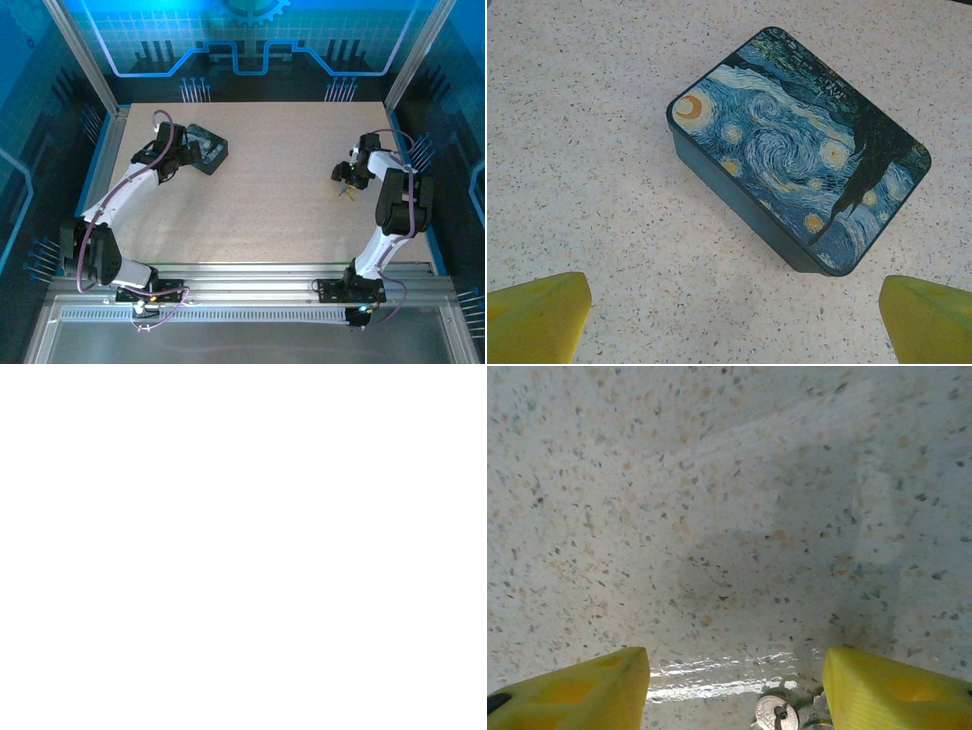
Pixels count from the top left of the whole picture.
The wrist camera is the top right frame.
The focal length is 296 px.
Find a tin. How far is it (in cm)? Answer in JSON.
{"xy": [797, 151], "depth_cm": 21.5}
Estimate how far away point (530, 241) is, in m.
0.250
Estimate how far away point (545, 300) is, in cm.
7.3
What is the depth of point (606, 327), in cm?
23.7
